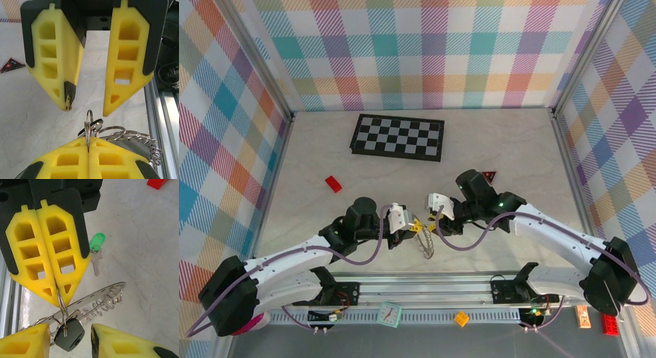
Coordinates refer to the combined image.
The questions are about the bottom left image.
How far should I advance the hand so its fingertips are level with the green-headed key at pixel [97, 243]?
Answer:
23.3 cm
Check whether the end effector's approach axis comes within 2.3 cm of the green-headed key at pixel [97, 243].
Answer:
no
